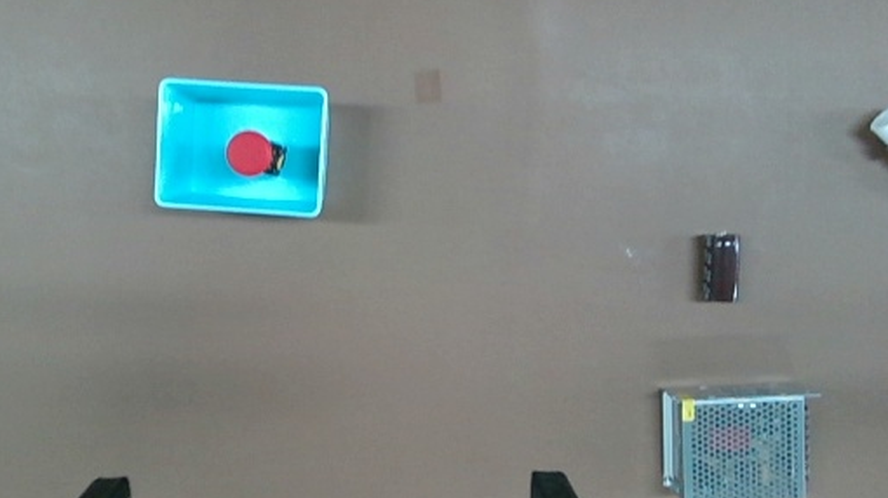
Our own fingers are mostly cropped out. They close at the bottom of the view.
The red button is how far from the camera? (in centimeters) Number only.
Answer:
55.5
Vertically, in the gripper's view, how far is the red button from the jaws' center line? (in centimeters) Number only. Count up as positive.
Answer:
9.7
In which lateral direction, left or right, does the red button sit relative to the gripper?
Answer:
left
